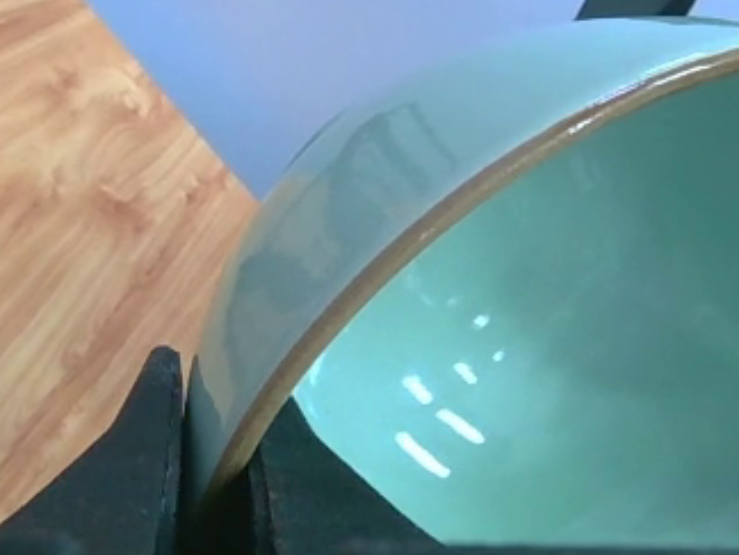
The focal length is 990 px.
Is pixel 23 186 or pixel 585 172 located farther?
pixel 23 186

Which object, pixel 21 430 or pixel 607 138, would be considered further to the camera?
pixel 21 430

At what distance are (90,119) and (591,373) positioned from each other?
54.3cm

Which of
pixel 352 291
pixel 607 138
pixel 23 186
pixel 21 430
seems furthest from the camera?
pixel 23 186

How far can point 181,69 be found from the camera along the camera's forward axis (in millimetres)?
787

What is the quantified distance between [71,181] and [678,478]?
0.494 metres

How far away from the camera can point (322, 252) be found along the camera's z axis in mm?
99

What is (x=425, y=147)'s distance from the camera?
0.336 feet

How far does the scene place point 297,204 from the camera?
111mm

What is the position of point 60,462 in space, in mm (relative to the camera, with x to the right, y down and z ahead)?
(-152, 91, 469)

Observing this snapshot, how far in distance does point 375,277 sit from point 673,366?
3.76 inches

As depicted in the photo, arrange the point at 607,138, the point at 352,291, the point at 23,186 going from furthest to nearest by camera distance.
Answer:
the point at 23,186, the point at 607,138, the point at 352,291

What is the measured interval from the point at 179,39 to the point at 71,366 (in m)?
0.357

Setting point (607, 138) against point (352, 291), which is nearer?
point (352, 291)

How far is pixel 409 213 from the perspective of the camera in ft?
0.310

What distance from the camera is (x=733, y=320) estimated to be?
0.169 m

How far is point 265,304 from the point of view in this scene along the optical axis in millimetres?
101

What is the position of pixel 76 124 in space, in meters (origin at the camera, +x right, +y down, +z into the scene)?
(-0.196, -0.102, 0.635)

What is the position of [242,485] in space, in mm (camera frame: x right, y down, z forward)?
(-13, 21, 99)

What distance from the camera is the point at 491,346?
16.9cm

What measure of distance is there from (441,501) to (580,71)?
8.5 centimetres

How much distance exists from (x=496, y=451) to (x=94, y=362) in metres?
0.397

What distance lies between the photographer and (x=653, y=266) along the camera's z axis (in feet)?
0.548
